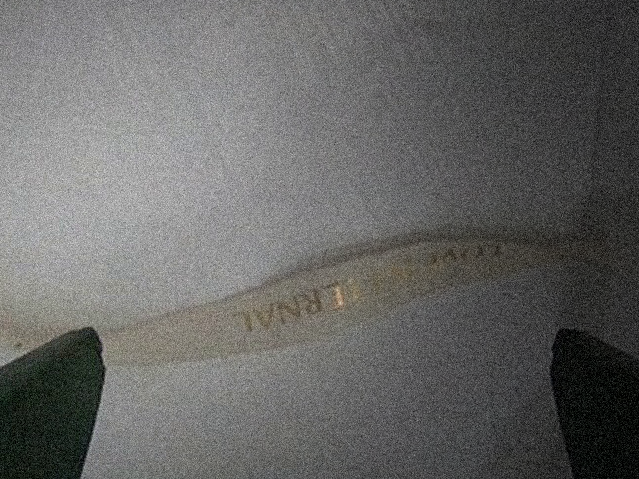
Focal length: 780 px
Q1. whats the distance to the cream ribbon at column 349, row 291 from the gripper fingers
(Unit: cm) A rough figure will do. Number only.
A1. 16

